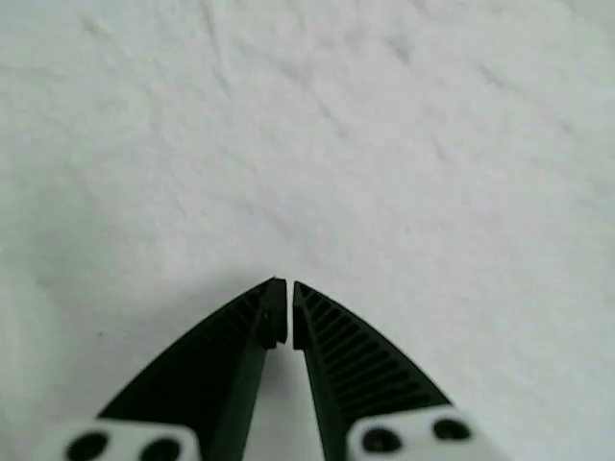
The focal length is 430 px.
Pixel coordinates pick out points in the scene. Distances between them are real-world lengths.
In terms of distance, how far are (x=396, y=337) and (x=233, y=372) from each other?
63mm

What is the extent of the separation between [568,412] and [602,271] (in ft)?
0.14

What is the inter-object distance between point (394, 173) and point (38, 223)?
0.13m

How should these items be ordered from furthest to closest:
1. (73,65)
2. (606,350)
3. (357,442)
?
(73,65)
(606,350)
(357,442)

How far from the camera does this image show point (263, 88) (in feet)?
0.51

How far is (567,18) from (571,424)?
0.420 ft

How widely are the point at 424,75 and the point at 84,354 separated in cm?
15.2

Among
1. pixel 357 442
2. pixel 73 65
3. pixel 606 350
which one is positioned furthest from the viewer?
pixel 73 65

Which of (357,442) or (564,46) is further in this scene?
(564,46)

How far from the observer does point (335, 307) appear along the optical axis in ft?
0.38

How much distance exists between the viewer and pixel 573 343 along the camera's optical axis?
0.425 feet

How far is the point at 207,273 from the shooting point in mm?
149

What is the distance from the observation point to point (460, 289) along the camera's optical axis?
136 millimetres

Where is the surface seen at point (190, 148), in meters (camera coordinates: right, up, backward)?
(-0.042, 0.029, -0.157)

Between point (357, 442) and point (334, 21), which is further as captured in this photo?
point (334, 21)

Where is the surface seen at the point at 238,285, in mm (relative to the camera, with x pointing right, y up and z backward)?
(-23, -19, -147)

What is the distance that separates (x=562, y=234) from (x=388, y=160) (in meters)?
0.06

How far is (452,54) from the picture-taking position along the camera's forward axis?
14.7cm

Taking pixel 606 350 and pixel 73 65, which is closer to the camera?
pixel 606 350

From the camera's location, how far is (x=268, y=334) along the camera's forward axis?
118 millimetres

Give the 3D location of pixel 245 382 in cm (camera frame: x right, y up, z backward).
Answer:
(-1.3, -3.3, -9.3)

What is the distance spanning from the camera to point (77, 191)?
0.528ft

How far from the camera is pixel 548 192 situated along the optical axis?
0.14 m
